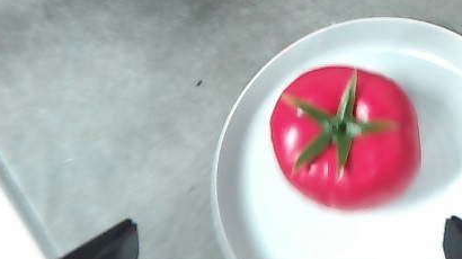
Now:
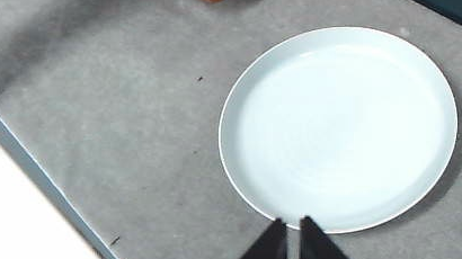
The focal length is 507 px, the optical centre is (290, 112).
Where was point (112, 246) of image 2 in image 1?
out of view
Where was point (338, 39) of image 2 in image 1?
[376, 35]
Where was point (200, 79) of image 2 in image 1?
[199, 84]
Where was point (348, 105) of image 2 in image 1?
hidden
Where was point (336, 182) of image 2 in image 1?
[366, 254]
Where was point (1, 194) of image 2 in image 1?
out of view
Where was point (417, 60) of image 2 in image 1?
out of view
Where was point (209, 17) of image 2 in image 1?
out of view
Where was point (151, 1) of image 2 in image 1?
out of view
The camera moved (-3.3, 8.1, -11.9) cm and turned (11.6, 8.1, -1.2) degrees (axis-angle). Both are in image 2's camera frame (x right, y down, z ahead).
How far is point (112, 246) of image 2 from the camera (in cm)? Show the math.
Match in image 1: out of view, so can't triangulate
Depth ≈ 39.4 cm
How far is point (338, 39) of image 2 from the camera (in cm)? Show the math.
Match in image 1: (376, 35)
Lens distortion: small
With the camera's turn undone = (376, 35) rotated by (-11.6, -8.1, 1.2) degrees = (303, 140)
Disparity in y = 140 − 39 = 101 px
Pixels from centre = 140 − 112 = 28 px
Depth = (focal length × move down − pixels from centre × move ahead) ÷ disparity = (507 × 8.1 − 28 × (-11.9)) ÷ 101 = (4106.7 − (-333.2)) ÷ 101 = 4439.9 ÷ 101 = 44.0 cm
